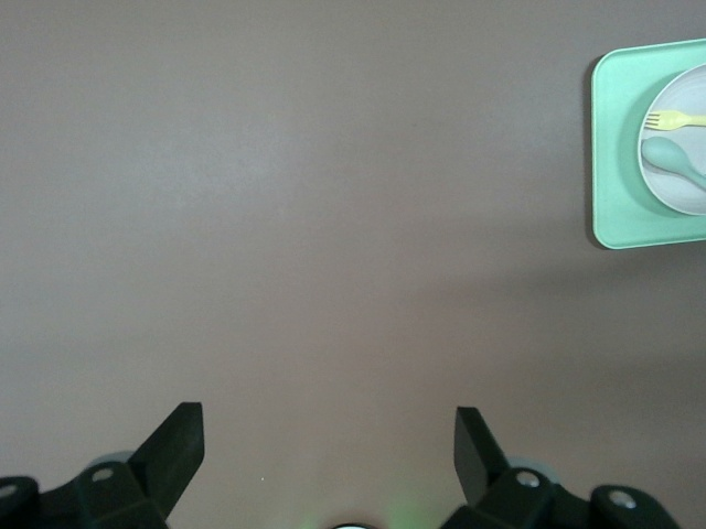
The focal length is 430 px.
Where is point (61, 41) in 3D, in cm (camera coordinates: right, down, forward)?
(-39.9, -30.8, 57.3)

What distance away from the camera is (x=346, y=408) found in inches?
26.21

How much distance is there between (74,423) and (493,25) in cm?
86.1

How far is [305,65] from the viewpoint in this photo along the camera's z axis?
22.62 inches

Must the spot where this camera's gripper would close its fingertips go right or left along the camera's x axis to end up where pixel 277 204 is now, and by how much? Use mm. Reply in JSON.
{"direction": "left", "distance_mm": 102}

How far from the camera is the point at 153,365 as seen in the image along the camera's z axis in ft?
2.158

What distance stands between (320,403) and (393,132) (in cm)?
41.9

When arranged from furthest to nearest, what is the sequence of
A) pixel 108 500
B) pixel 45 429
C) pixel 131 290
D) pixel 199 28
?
pixel 45 429
pixel 131 290
pixel 199 28
pixel 108 500

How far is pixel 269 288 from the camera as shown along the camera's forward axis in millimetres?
632

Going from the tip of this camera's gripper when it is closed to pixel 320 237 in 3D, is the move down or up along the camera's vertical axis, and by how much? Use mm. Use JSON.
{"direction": "up", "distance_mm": 108}

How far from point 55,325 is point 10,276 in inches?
3.81

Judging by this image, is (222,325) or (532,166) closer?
(532,166)

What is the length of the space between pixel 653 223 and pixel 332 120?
0.476 meters

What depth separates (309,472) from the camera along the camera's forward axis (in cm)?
68.8

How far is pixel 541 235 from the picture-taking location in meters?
0.613

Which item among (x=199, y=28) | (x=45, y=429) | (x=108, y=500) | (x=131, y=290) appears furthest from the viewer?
(x=45, y=429)

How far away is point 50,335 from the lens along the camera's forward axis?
651 millimetres

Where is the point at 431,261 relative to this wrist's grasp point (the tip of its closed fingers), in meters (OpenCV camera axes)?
(0.120, -0.073, 0.458)

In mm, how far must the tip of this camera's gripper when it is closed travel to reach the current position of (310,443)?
561

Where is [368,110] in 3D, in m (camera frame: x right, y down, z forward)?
(0.017, -0.217, 0.584)

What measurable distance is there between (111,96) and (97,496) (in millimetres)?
631

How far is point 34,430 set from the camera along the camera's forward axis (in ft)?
2.235

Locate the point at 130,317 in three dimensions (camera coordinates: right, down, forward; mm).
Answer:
(-342, 74, 644)

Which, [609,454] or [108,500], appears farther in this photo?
[609,454]

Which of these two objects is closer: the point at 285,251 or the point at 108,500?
the point at 108,500

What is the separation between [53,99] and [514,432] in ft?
2.737

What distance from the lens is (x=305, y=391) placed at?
2.171 ft
